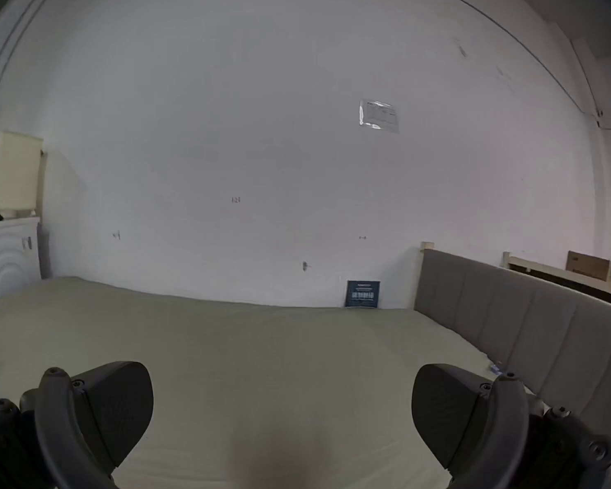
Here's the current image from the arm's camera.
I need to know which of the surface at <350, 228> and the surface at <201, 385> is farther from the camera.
Seen from the camera, of the surface at <350, 228> and the surface at <201, 385> the further one is the surface at <350, 228>.

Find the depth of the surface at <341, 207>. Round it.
The depth of the surface at <341, 207> is 43 inches.

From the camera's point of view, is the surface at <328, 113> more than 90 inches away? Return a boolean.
false

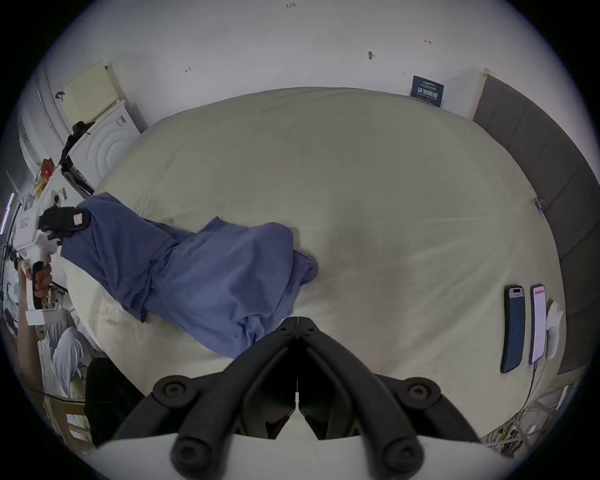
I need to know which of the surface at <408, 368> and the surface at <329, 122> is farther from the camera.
Seen from the camera, of the surface at <408, 368> and the surface at <329, 122> the further one is the surface at <329, 122>.

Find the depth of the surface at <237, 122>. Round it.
The depth of the surface at <237, 122> is 18 inches.

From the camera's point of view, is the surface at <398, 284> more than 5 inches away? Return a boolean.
true

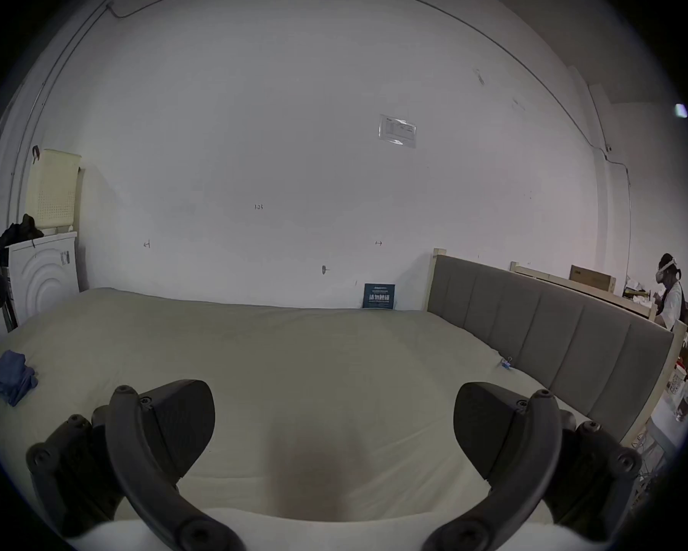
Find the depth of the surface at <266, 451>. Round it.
The depth of the surface at <266, 451> is 11 inches.

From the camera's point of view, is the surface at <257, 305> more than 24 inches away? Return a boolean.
true

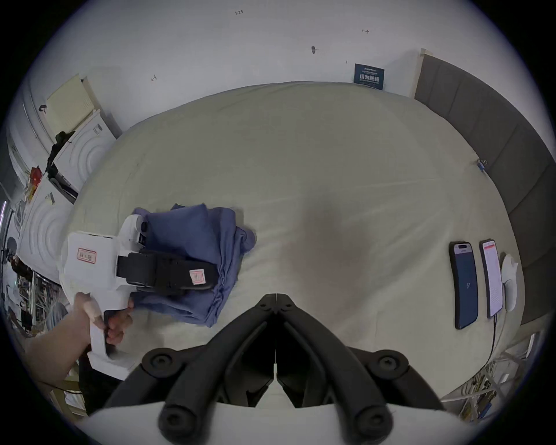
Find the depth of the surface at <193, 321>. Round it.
The depth of the surface at <193, 321> is 7 inches.

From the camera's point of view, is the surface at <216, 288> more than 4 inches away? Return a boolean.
true

